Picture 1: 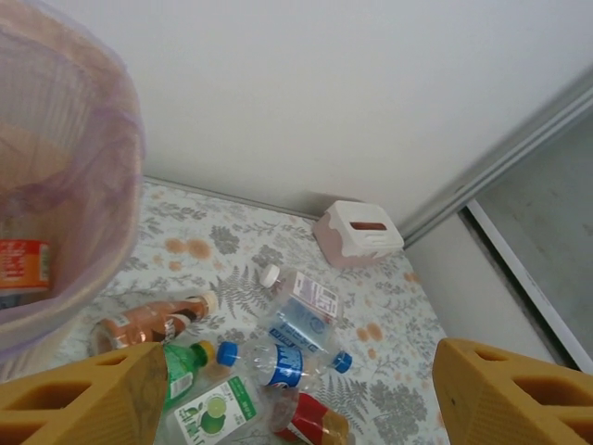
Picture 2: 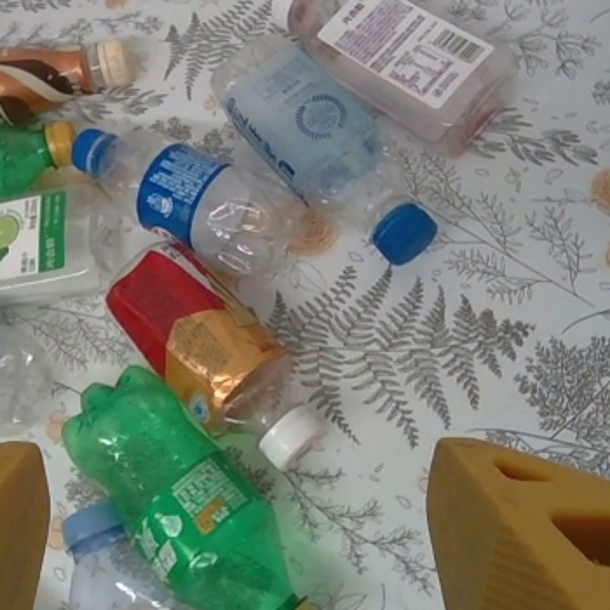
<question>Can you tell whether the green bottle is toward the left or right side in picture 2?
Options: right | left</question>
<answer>left</answer>
